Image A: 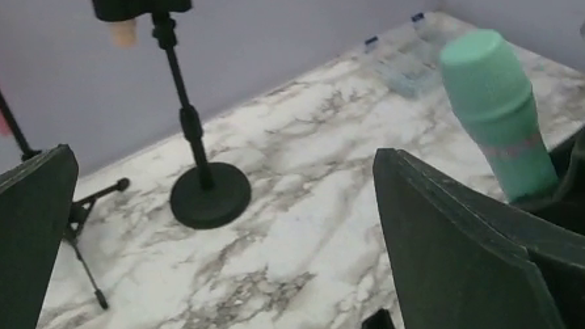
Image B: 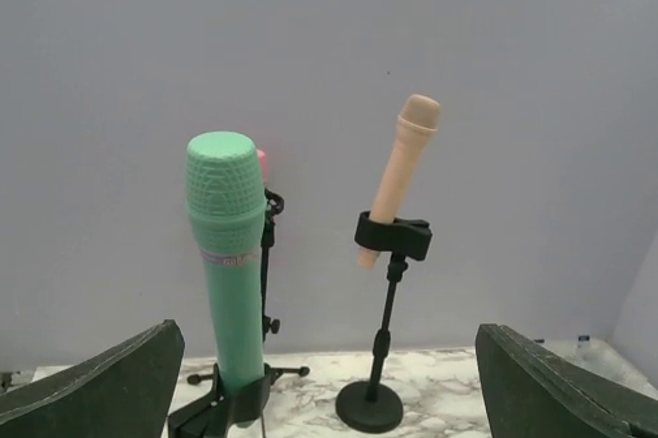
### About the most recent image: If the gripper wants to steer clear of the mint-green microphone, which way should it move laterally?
Right

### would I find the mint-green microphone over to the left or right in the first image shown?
Right

